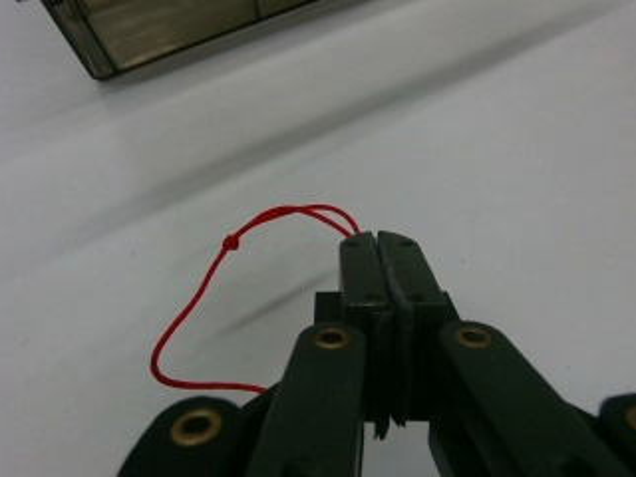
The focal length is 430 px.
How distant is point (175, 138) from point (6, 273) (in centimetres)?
7.9

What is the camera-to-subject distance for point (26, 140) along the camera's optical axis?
18.8cm

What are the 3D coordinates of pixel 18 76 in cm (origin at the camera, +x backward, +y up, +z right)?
(-20.8, 7.6, -14.0)

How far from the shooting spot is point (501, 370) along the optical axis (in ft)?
0.202

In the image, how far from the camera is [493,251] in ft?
0.504

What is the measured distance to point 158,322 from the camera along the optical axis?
147 millimetres

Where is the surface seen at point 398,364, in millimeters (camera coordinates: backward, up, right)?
(-81, -24, 15)

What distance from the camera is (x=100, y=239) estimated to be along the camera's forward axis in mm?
163

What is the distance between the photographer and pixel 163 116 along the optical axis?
192 millimetres

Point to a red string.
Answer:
(219, 261)

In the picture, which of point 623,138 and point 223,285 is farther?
point 623,138

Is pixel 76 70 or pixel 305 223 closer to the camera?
pixel 305 223

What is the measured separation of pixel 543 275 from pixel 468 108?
81mm

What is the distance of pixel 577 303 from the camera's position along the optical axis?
0.470 ft

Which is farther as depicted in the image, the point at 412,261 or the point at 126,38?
the point at 126,38

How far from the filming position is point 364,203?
0.166 m

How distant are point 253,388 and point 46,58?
190mm

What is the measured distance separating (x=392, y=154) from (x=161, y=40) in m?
0.119
